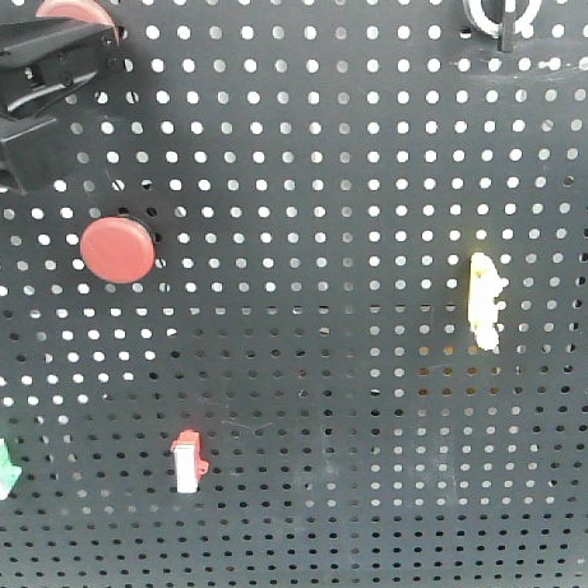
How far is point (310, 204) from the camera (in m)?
0.359
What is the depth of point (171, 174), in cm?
35.0
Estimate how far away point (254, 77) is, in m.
0.328
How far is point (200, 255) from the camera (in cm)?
36.8
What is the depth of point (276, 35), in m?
0.320
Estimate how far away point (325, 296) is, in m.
0.386
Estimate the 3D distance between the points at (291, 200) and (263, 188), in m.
0.017
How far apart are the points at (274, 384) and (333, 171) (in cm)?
14.7
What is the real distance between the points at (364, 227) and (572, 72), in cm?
14.0
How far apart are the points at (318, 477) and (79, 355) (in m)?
0.179
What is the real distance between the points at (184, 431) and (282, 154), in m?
0.203
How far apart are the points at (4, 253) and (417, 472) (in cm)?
29.8
